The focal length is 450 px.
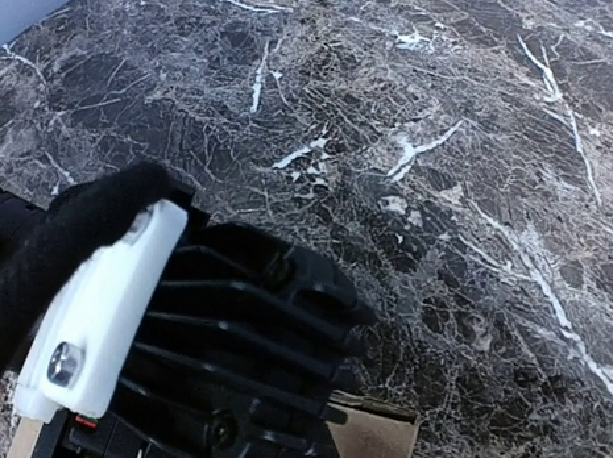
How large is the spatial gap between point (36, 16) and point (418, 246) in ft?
1.75

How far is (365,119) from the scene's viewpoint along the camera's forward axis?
295 millimetres

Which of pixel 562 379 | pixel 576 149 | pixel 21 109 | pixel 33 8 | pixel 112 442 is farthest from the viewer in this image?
pixel 33 8

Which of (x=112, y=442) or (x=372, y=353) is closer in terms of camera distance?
(x=112, y=442)

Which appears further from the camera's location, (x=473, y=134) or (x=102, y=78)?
(x=102, y=78)

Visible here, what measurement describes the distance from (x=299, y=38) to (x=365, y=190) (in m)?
0.16

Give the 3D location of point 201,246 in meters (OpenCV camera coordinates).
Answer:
(-0.015, 0.003, 0.065)

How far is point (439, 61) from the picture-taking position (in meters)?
0.32

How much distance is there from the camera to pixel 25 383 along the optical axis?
2.55 inches

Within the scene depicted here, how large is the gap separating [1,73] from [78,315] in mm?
493

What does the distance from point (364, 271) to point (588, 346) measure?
0.13 m

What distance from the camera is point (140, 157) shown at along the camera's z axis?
30.2 centimetres

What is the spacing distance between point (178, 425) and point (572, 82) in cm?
35.5

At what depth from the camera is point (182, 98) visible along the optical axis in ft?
1.08

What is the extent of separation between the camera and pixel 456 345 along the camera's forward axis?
0.21m

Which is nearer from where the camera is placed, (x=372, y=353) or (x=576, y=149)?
(x=372, y=353)

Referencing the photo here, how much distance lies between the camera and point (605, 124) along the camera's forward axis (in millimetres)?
270

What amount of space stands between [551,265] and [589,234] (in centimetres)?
3.5

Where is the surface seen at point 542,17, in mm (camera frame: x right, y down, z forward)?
(214, -189, 339)

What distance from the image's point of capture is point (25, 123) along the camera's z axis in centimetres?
34.6

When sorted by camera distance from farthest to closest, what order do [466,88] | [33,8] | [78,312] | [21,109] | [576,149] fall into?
[33,8]
[21,109]
[466,88]
[576,149]
[78,312]

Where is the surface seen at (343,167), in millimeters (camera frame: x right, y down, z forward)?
(23, -38, 276)

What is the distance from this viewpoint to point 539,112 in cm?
28.2
